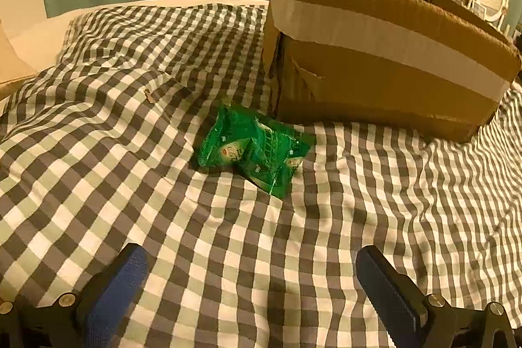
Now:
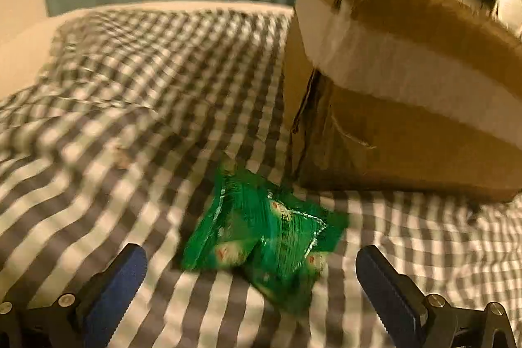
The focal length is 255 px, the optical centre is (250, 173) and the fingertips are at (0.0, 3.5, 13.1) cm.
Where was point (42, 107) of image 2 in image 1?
[78, 72]
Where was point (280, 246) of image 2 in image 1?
[265, 147]
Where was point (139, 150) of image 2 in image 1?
[159, 96]
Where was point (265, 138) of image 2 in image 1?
[252, 93]
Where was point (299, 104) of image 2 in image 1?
[272, 56]
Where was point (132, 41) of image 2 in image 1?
[139, 29]
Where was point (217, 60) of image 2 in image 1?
[211, 42]
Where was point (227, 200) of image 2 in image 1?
[227, 120]
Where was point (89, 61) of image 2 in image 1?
[108, 43]
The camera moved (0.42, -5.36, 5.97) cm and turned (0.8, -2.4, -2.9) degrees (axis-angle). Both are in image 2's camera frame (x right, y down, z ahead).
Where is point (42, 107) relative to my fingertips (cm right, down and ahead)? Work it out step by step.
Match in image 1: (78, 72)
Lens distortion: too large to triangulate
Estimated depth ≈ 13.6 cm
Right of the camera ≈ -15.4 cm
Down from the camera ≈ -4.9 cm
From the fingertips = (right, down, depth) - fingertips = (-15.4, -4.9, 13.6) - (0.0, 3.5, 13.1) = (-15.4, -8.4, 0.5) cm
Between the fingers? no
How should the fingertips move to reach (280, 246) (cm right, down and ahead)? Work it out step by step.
Match in image 1: (265, 147)
Lens distortion: small
Without the rotation = (265, 147) rotated by (-0.8, 2.4, 2.9) degrees = (277, 152)
Parallax in y = 152 - 246 = -94 px
Pixels from centre = 152 - 173 = -21 px
Depth = (focal length * move down - pixels from centre * move ahead) / parallax = (255 * (-5.36) - (-21) * 5.97) / (-94) = (-1366.8 - (-125.37)) / (-94) = -1241.43 / (-94) = 13.2 cm
Right of the camera = (x - centre x) * depth / focal length = (280 - 250) * 13.2 / 255 = 1.6 cm
Down from the camera = (y - centre y) * depth / focal length = (246 - 173) * 13.2 / 255 = 3.8 cm
From the fingertips = (right, down, depth) - fingertips = (1.6, 3.8, 13.2) - (0.0, 3.5, 13.1) = (1.6, 0.3, 0.1) cm
Between the fingers? yes
